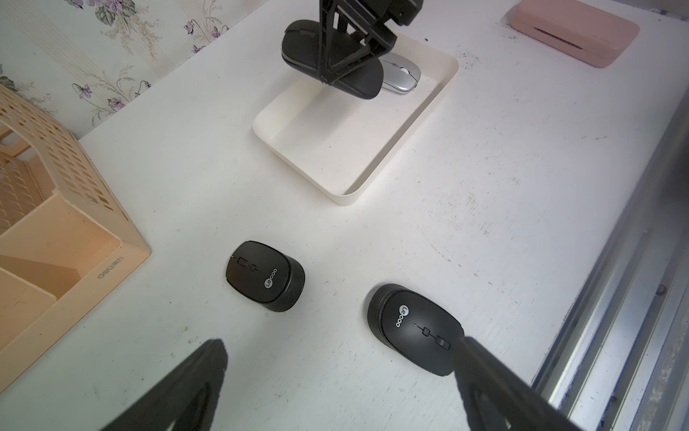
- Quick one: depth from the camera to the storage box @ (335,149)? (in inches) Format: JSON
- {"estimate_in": 14.0}
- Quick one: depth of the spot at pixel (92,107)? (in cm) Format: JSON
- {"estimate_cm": 43.7}
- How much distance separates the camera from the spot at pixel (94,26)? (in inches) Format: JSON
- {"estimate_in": 15.4}
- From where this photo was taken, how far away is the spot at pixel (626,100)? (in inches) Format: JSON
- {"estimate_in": 13.4}
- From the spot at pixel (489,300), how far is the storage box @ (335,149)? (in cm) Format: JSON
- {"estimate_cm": 26.3}
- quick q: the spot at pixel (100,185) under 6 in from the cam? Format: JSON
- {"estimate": false}
